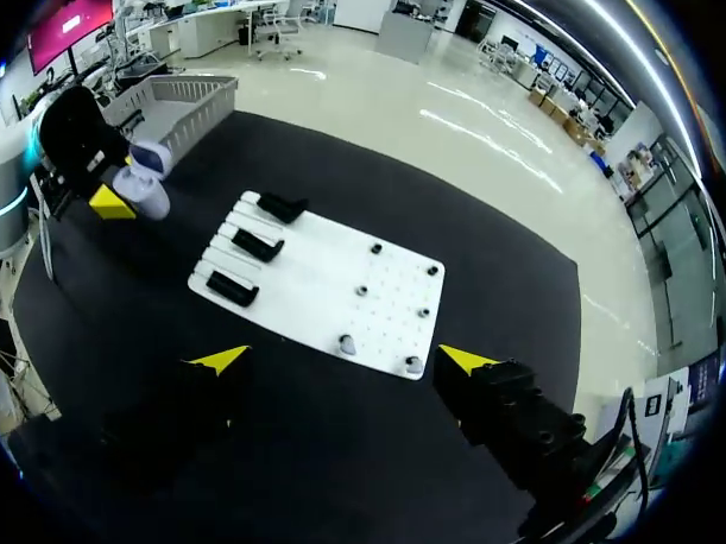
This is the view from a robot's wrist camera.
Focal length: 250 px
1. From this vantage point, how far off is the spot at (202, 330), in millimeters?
The camera is 235 millimeters from the spot at (202, 330).
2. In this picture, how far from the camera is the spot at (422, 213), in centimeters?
The spot at (422, 213) sits about 37 centimeters away.
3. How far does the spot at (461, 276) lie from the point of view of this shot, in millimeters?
About 340 millimeters.
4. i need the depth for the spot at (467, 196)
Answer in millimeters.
Maybe 415 millimeters.
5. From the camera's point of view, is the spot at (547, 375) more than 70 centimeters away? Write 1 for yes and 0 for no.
0
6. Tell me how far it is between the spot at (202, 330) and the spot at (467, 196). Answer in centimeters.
Roughly 46 centimeters in a straight line.
